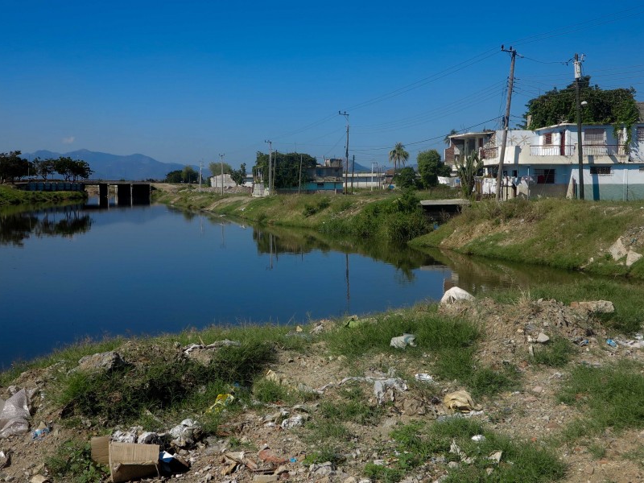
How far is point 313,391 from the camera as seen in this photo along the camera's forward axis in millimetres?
8184

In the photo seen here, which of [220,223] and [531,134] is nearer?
[531,134]

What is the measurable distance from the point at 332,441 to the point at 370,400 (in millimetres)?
1204

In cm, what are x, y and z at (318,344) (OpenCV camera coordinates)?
(-6, 186, 1045)

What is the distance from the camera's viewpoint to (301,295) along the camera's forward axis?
792 inches

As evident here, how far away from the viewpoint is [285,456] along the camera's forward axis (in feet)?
21.0

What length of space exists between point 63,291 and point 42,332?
6.42 metres

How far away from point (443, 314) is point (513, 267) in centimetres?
1636

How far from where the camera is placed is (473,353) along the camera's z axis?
9.36m

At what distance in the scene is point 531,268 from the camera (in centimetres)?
2592

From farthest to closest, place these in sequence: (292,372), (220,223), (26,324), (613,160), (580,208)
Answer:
(220,223) → (613,160) → (580,208) → (26,324) → (292,372)

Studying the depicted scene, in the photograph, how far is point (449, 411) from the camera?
749 centimetres

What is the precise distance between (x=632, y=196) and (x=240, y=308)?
30272mm

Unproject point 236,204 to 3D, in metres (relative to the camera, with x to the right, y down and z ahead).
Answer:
(-11.15, -4.77, 76.06)

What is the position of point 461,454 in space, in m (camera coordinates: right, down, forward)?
(1.50, 2.29, 6.22)

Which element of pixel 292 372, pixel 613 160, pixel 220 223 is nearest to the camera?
pixel 292 372

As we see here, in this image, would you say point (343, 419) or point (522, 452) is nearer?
point (522, 452)

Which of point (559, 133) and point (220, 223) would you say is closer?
point (559, 133)

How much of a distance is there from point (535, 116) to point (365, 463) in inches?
1664

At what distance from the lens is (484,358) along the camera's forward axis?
29.8 ft

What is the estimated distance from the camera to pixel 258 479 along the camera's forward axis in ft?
19.6

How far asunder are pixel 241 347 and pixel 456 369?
131 inches

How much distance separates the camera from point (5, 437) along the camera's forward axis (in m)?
6.99
